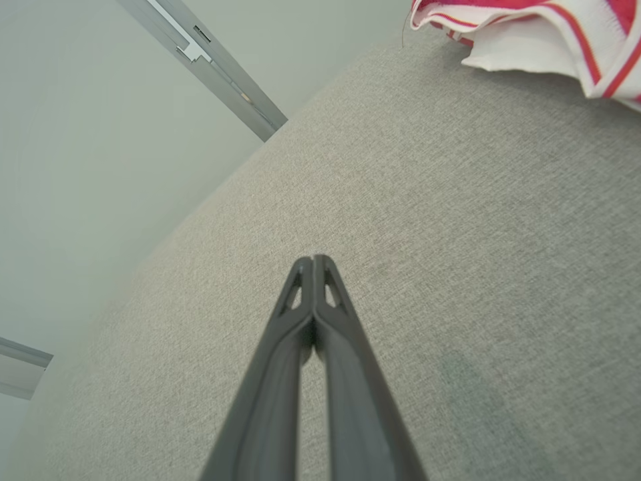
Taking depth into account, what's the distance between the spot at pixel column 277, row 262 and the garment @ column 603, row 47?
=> 0.216 m
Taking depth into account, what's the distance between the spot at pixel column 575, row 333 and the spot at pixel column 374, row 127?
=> 0.194 m
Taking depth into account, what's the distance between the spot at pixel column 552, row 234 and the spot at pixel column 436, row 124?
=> 0.110 m
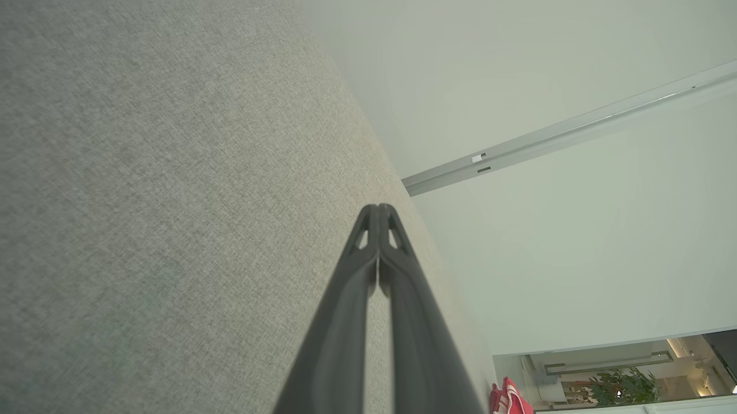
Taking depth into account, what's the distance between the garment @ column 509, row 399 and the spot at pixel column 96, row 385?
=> 0.612 m
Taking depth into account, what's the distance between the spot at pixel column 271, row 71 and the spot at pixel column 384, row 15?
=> 0.465 m
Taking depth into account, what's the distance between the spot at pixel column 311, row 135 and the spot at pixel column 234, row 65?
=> 0.084 m
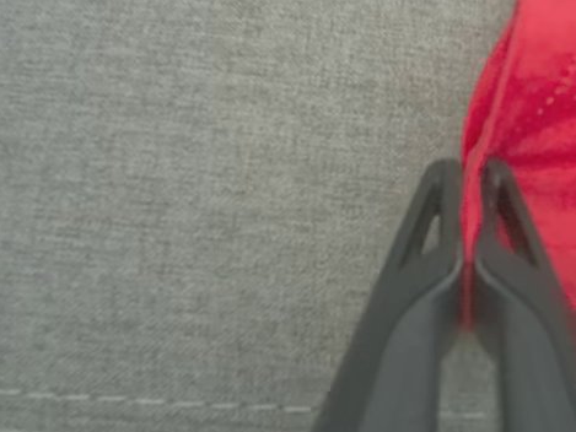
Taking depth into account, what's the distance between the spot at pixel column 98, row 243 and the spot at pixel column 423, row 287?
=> 0.072 m
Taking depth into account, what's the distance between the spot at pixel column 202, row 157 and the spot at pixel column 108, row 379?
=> 0.044 m
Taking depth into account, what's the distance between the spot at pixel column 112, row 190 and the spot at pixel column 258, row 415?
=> 0.051 m
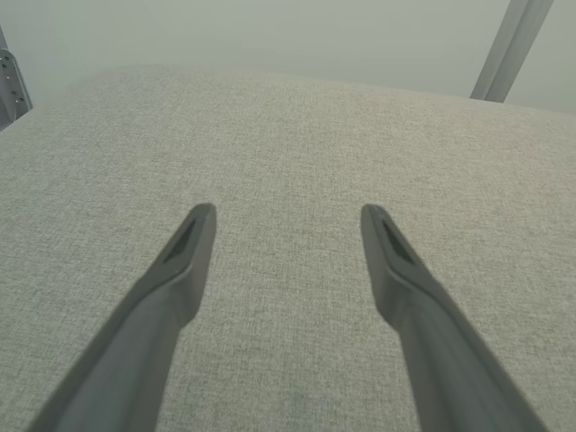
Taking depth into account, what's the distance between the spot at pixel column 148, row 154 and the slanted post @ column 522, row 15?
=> 0.690 m
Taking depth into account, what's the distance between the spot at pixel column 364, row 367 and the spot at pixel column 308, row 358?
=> 0.026 m
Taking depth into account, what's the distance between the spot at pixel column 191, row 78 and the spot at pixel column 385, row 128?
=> 0.222 m
